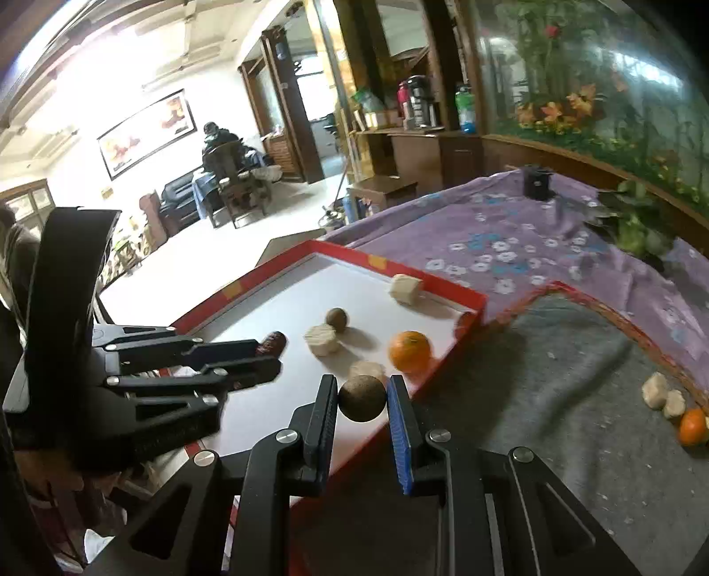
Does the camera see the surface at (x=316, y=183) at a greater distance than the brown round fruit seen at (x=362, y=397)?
yes
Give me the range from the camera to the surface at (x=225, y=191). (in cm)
Approximately 251.3 cm.
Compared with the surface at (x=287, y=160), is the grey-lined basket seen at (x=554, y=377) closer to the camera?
yes
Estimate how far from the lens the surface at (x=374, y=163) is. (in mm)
It's 1954 mm away.
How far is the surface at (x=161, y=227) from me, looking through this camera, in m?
The surface at (x=161, y=227) sits about 3.281 m away.
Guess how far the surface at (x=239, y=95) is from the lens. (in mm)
Close to 3223 mm.
